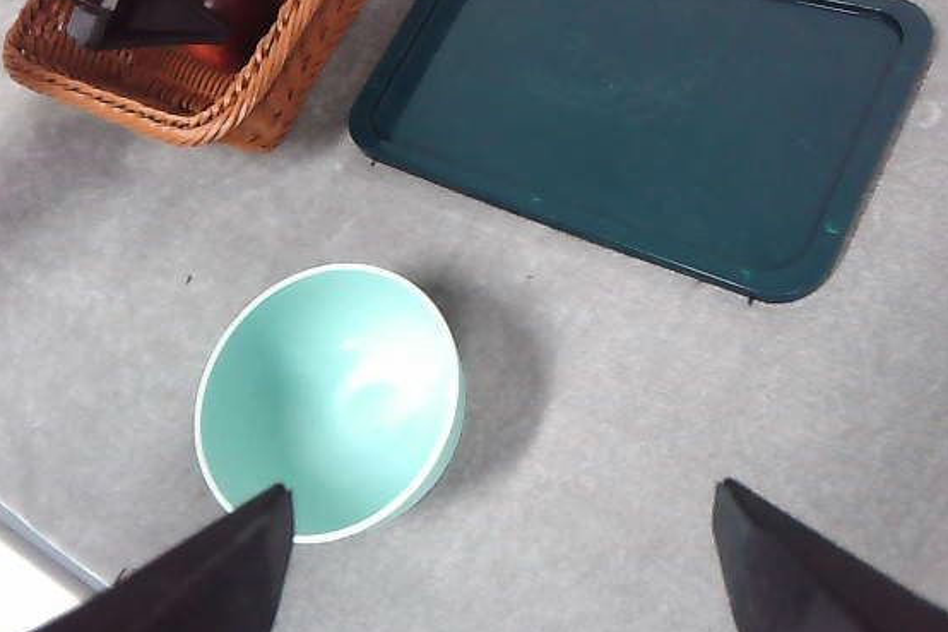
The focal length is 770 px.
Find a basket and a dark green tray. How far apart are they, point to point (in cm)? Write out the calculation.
Basket: pixel (269, 76), depth ≈ 38.9 cm
Dark green tray: pixel (644, 103), depth ≈ 38.8 cm
Difference in the image plane ≈ 18.9 cm
Depth difference = 38.9 - 38.8 = 0.1 cm
Total distance = √(difference in the image plane² + depth difference²) = √(18.9² + 0.1²) = 18.9 cm
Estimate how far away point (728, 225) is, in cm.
35.3
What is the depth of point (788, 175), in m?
0.353
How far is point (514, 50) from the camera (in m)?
0.422
